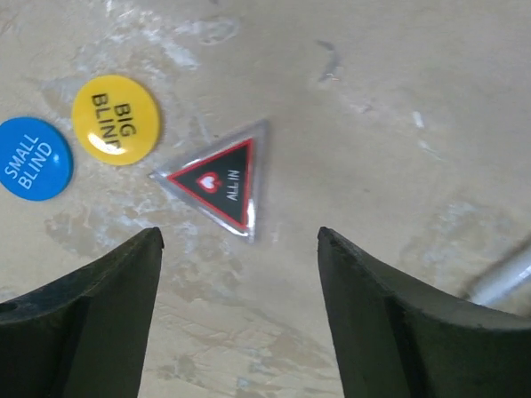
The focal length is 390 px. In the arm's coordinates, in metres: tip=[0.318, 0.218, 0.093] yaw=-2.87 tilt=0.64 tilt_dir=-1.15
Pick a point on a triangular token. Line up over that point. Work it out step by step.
Triangular token: at (221, 183)
Where the gripper would land: (252, 214)
Error right in the image ~ -0.017 m
Error up in the image ~ 0.018 m
Image right, in the arm's axes = (cos(yaw), sin(yaw)) = (cos(-2.87), sin(-2.87)) = (-0.963, -0.268)
Image up, in the arm's axes = (-sin(yaw), cos(yaw)) = (0.268, -0.963)
Move = error right * image right + error up * image up = -0.017 * (-0.963, -0.268) + 0.018 * (0.268, -0.963) = (0.021, -0.013) m
Goal = tip + move = (0.318, 0.218) + (0.021, -0.013) = (0.339, 0.205) m
Length of the move = sqrt(0.021**2 + (-0.013)**2) = 0.025 m
Lined up already (within 0.02 m)? 0.025 >= 0.02, so no
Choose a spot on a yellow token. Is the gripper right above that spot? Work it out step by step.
Yellow token: at (116, 120)
Where the gripper would land: (252, 214)
Error right in the image ~ -0.074 m
Error up in the image ~ 0.052 m
Image right, in the arm's axes = (cos(yaw), sin(yaw)) = (cos(-2.87), sin(-2.87)) = (-0.963, -0.268)
Image up, in the arm's axes = (-sin(yaw), cos(yaw)) = (0.268, -0.963)
Move = error right * image right + error up * image up = -0.074 * (-0.963, -0.268) + 0.052 * (0.268, -0.963) = (0.085, -0.030) m
Goal = tip + move = (0.318, 0.218) + (0.085, -0.030) = (0.403, 0.188) m
Length of the move = sqrt(0.085**2 + (-0.030)**2) = 0.090 m
Lined up (within 0.02 m)? 0.090 >= 0.02, so no
